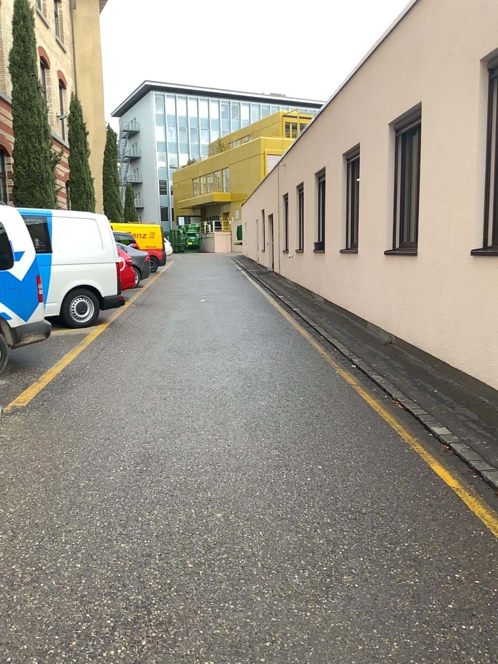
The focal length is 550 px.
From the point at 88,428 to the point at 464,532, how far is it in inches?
109

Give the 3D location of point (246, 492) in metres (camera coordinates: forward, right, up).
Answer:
(3.31, -0.01, -1.01)

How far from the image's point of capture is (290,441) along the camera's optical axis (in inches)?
161

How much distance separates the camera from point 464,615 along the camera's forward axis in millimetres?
2289

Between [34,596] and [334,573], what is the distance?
1.33 metres

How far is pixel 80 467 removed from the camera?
11.9 ft

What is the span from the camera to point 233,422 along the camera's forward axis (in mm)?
4434

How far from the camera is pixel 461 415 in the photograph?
15.3 feet

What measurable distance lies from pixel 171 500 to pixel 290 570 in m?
0.91

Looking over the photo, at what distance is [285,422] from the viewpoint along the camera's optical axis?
14.6 ft

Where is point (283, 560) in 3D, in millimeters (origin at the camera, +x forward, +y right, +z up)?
(2643, 167, -1129)

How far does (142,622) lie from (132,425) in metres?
2.23

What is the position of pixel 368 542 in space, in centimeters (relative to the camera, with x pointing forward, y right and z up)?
(282, 61, -111)

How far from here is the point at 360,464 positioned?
3.75 meters

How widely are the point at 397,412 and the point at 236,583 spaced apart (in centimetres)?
275

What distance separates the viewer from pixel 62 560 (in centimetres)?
262

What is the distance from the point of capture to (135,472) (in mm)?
3559

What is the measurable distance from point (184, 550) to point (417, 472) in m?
1.72
